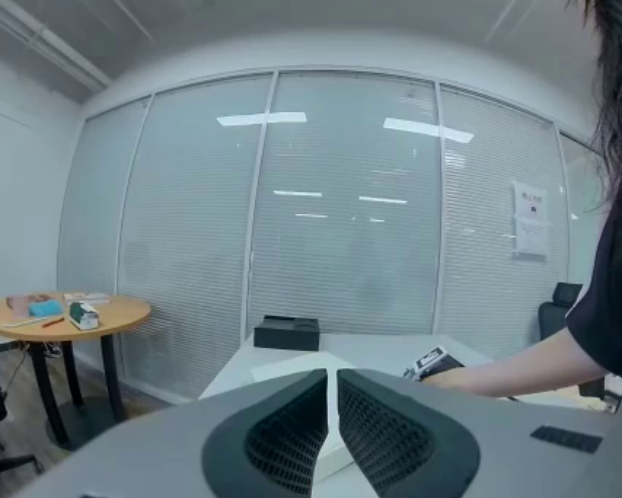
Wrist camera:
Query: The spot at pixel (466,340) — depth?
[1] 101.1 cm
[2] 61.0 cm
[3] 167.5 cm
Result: 1
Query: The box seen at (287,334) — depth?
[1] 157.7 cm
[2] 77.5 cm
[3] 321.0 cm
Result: 2
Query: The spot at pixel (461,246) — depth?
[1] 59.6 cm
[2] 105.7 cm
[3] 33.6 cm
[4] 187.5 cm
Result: 2
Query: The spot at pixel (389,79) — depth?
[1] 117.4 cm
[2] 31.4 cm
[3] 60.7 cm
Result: 1
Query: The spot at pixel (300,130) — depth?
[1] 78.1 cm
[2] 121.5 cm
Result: 2
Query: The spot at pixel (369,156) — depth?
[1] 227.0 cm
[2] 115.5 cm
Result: 2
